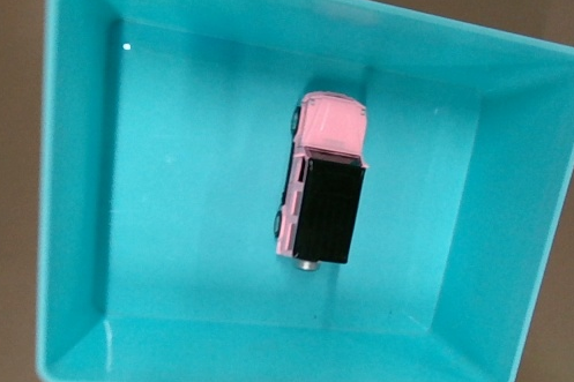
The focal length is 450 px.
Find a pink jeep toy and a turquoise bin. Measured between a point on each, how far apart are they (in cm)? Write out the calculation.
Pink jeep toy: pixel (322, 179), depth ≈ 32.0 cm
Turquoise bin: pixel (77, 208), depth ≈ 28.9 cm
Offset across the image ≈ 16.4 cm
Depth offset = 32.0 - 28.9 = 3.1 cm
Distance = √(offset across the image² + depth offset²) = √(16.4² + 3.1²) = 16.7 cm
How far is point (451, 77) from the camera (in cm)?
35.3
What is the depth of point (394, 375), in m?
0.34
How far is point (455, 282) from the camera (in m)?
0.39
